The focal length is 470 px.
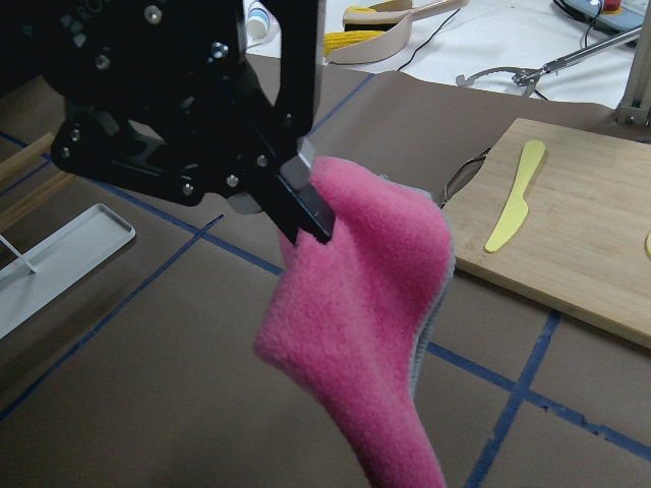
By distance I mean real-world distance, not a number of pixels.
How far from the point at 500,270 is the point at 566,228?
0.271ft

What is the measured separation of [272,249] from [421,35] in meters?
0.762

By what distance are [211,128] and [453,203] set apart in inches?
14.85

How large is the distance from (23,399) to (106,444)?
0.124 metres

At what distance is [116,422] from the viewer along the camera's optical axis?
432 mm

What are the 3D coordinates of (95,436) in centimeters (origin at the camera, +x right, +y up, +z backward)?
(-21.1, -17.7, -42.7)

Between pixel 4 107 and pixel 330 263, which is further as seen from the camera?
pixel 4 107

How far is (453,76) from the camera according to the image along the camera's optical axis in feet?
3.007

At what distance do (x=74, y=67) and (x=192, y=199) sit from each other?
63mm

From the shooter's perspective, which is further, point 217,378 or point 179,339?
point 179,339

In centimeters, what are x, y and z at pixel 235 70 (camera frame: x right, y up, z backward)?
(-3.3, 6.1, -16.8)

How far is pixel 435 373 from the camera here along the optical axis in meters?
0.397

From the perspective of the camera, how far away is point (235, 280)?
0.521 m

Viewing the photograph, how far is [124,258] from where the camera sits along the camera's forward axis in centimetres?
58.8

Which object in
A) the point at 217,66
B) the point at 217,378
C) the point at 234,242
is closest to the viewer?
the point at 217,66

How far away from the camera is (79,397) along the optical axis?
0.460 m

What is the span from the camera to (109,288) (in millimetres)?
556

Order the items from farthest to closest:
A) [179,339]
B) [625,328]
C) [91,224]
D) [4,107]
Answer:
[4,107] > [91,224] > [179,339] > [625,328]

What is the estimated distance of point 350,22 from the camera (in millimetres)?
1038

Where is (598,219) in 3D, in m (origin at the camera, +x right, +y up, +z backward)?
(0.263, 0.023, -0.454)

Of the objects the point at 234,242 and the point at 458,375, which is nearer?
the point at 458,375

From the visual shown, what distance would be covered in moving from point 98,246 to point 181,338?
22.0 centimetres

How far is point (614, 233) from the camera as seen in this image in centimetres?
43.8
